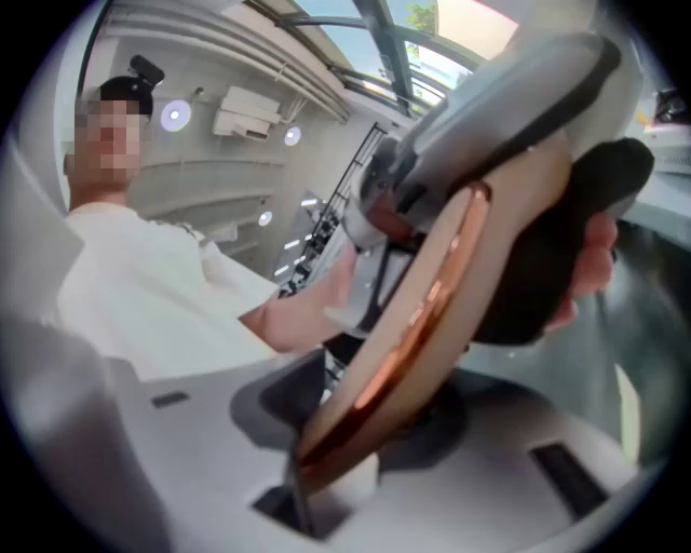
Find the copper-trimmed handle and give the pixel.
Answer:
[416,323]

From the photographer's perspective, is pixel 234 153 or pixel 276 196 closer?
pixel 234 153

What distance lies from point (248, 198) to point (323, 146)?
3373 mm

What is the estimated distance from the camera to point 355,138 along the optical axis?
4.480 m

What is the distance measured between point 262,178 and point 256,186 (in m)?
0.373

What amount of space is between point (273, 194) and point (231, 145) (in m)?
3.222

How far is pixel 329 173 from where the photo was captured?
17.735 feet

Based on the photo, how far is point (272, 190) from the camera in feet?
19.938

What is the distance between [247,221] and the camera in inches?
242.58

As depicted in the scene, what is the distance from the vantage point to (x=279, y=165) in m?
5.338

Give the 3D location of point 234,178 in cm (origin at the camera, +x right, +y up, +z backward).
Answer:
(-365.4, 302.0, -419.0)

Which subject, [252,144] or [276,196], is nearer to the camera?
[252,144]

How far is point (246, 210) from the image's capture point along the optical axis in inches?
222.40

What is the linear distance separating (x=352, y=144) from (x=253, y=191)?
3977mm

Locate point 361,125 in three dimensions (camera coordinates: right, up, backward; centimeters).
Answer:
(41.6, 474.5, -420.3)

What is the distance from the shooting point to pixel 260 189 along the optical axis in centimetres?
549.4

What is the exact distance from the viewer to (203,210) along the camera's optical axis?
3.949m
